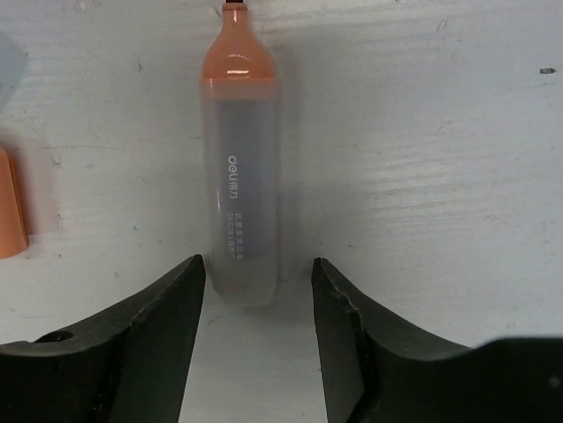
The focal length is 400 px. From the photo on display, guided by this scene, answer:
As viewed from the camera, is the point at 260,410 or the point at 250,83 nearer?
the point at 250,83

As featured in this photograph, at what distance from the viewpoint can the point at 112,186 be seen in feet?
0.468

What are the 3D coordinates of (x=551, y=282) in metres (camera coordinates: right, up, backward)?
(0.100, -0.026, -0.146)

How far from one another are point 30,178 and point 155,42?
6.9 cm

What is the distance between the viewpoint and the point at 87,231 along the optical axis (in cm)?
15.0

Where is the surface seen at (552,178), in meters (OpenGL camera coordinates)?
(0.091, 0.011, -0.133)

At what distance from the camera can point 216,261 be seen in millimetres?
143

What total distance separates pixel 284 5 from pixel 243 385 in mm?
149

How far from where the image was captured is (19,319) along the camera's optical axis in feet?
0.546

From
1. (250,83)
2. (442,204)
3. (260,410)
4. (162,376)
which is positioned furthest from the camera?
(260,410)

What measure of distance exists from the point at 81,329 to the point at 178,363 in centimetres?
3.7

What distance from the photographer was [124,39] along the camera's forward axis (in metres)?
0.126

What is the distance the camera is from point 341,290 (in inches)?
4.30

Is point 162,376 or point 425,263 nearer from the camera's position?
point 162,376

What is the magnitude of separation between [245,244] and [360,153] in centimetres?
5.0

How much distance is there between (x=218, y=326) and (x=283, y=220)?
54 mm

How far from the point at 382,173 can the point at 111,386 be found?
0.104m

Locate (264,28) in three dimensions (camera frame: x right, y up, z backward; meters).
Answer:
(-0.005, 0.056, -0.122)

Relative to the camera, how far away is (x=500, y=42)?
12.0 cm

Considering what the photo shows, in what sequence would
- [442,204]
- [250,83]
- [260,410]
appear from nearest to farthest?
1. [250,83]
2. [442,204]
3. [260,410]

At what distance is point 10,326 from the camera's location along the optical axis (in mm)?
168

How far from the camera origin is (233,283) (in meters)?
0.142

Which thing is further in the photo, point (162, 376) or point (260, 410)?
point (260, 410)
